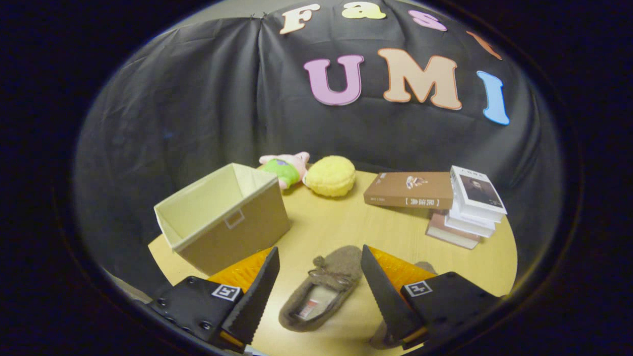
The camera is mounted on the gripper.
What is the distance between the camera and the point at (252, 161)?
39.5 in
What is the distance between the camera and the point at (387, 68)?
20.3 in
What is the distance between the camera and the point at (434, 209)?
14.8 in
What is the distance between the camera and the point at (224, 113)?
30.0 in
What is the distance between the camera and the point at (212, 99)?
26.1 in
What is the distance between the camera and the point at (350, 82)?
25.3 in
